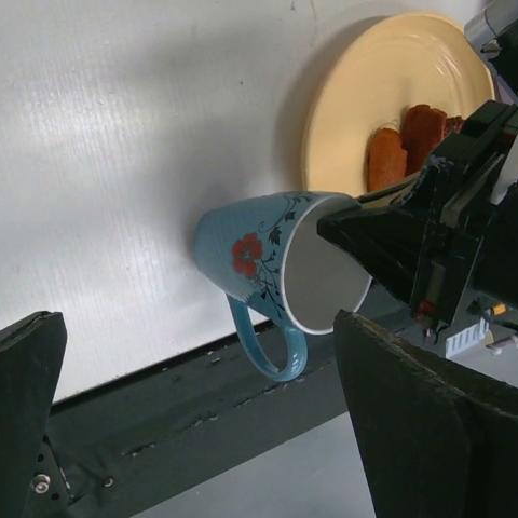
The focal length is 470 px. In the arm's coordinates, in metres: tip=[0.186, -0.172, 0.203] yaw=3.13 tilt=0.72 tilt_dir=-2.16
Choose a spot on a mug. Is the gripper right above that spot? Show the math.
Mug: at (282, 272)
Where the gripper would land: (80, 219)
Gap right in the image ≈ 0.080 m
Gap up in the image ≈ -0.014 m
Image right, in the arm's axes = (cos(yaw), sin(yaw)) = (cos(3.13), sin(3.13)) = (-1.000, 0.012)
Image up, in the arm's axes = (-sin(yaw), cos(yaw)) = (-0.012, -1.000)
Move = gap right × image right + gap up × image up = 0.080 × (-1.000, 0.012) + (-0.014) × (-0.012, -1.000) = (-0.080, 0.015) m
New position = tip + move = (0.186, -0.172) + (-0.080, 0.015) = (0.106, -0.157) m
Length of the move = √((-0.080)² + 0.015²) = 0.081 m
Lined up (within 0.02 m)? 0.081 ≥ 0.02, so no
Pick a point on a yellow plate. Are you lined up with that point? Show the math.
Yellow plate: at (409, 65)
Where the gripper would land: (80, 219)
Gap right in the image ≈ 0.264 m
Gap up in the image ≈ 0.107 m
Image right, in the arm's axes = (cos(yaw), sin(yaw)) = (cos(3.13), sin(3.13)) = (-1.000, 0.012)
Image up, in the arm's axes = (-sin(yaw), cos(yaw)) = (-0.012, -1.000)
Move = gap right × image right + gap up × image up = 0.264 × (-1.000, 0.012) + 0.107 × (-0.012, -1.000) = (-0.265, -0.104) m
New position = tip + move = (0.186, -0.172) + (-0.265, -0.104) = (-0.079, -0.276) m
Length of the move = √((-0.265)² + (-0.104)²) = 0.285 m
Lined up (within 0.02 m)? 0.285 ≥ 0.02, so no
